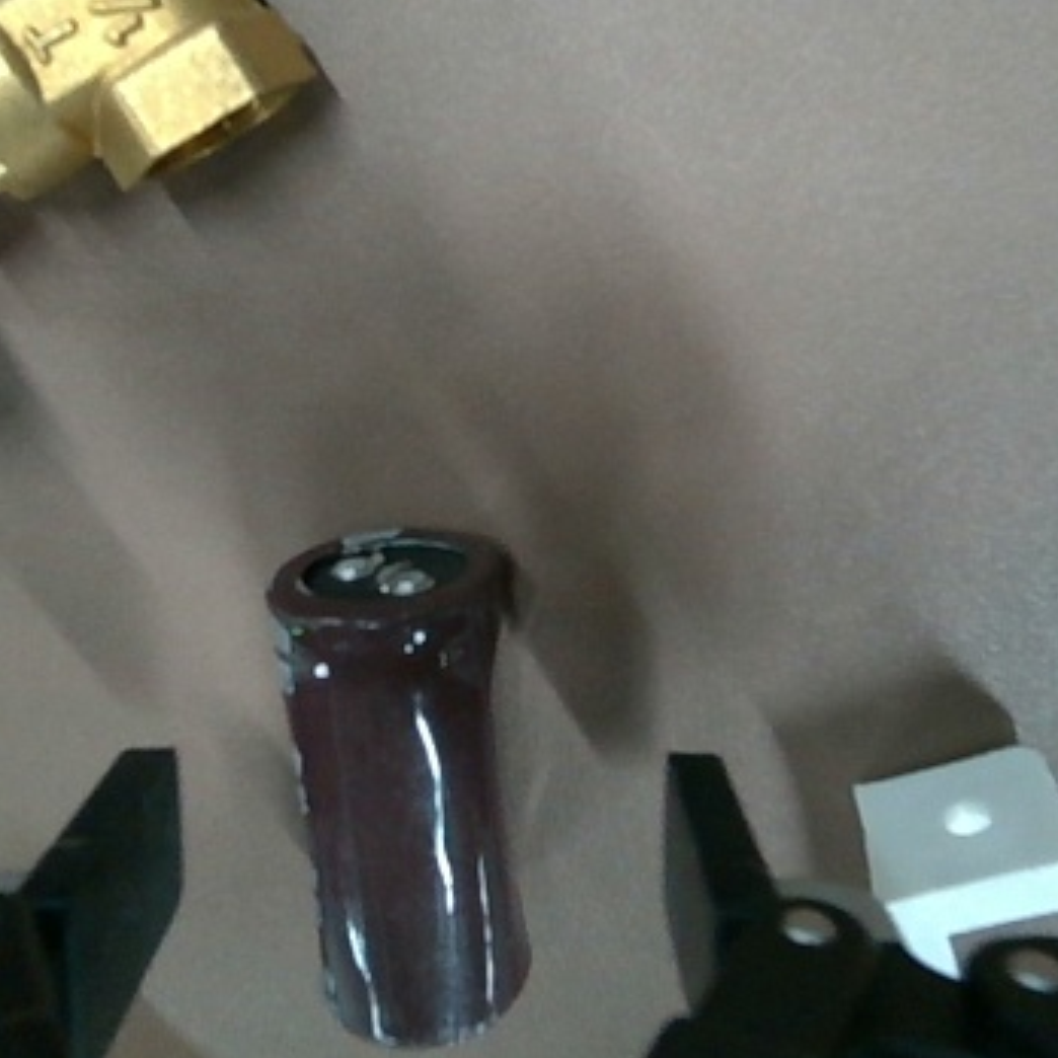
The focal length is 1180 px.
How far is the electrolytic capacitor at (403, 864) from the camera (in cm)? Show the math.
True span ≈ 6.4 cm
Opposite edges: (388, 530), (412, 1046)
Apparent span = sqrt((412 - 388)^2 + (1046 - 530)^2) = 517 px
Distance = focal length * true span / apparent span = 1180 * 6.4 / 517 = 14.6 cm
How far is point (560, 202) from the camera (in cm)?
15.0
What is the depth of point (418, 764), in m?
0.14
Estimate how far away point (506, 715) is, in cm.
17.1
